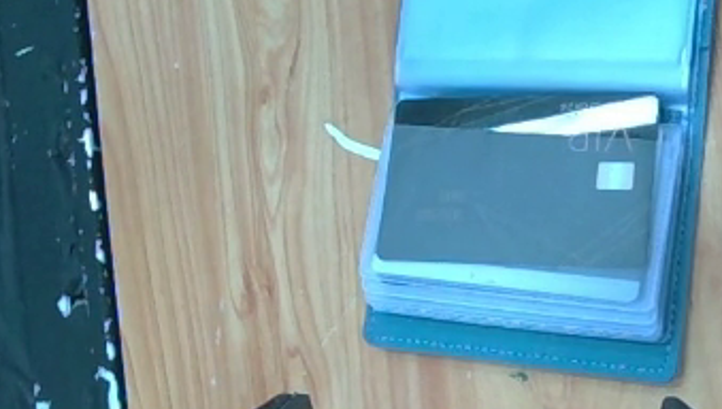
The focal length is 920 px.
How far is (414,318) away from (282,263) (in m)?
0.058

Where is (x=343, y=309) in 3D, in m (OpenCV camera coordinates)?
(-0.005, 0.037, 0.318)

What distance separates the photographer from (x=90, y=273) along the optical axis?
0.371m

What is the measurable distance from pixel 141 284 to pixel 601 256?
18.1 cm

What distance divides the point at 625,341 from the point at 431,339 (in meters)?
0.064

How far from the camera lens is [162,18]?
14.57 inches

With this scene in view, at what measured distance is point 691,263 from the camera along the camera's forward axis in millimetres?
262

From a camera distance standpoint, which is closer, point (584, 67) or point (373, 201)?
point (584, 67)

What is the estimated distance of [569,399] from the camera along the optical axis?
0.277 metres

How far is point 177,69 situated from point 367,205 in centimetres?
9.7

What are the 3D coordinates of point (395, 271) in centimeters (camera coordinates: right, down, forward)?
(1.1, 2.1, 28.8)

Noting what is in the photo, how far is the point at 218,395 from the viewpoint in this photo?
1.108 feet

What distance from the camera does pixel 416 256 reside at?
11.26 inches

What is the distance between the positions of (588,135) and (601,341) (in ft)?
0.204

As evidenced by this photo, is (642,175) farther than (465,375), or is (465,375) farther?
(465,375)

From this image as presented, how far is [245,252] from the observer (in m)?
0.340

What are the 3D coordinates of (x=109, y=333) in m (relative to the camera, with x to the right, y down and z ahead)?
(-0.094, 0.050, 0.364)

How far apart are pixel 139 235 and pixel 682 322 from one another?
0.673 feet

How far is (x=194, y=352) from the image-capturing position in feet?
1.130

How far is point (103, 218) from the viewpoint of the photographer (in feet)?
1.226
